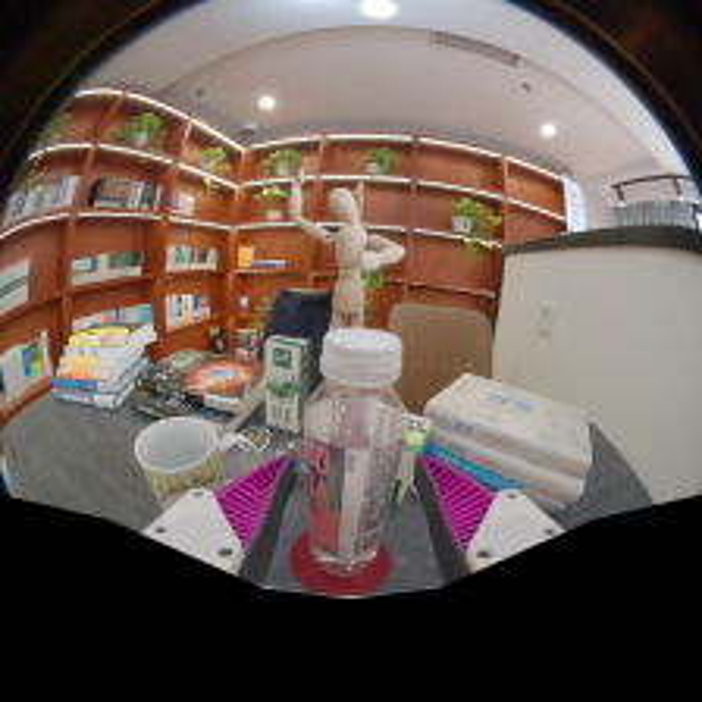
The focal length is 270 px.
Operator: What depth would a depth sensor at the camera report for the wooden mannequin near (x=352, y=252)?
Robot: Roughly 11.5 in from the viewpoint.
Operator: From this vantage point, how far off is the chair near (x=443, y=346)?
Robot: I'd say 35.7 in.
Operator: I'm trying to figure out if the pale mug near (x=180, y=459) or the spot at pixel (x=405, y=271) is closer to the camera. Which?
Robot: The pale mug near (x=180, y=459) sits closer.
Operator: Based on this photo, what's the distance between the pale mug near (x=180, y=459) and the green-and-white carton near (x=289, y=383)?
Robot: 7.0 in or so.
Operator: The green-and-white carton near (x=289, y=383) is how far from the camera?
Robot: 14.0 in, roughly.
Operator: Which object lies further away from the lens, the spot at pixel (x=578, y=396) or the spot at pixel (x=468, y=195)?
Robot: The farther one is the spot at pixel (x=468, y=195).
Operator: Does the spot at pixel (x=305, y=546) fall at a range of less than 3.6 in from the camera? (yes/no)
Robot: No.
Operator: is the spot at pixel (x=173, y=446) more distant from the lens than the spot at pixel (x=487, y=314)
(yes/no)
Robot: No.
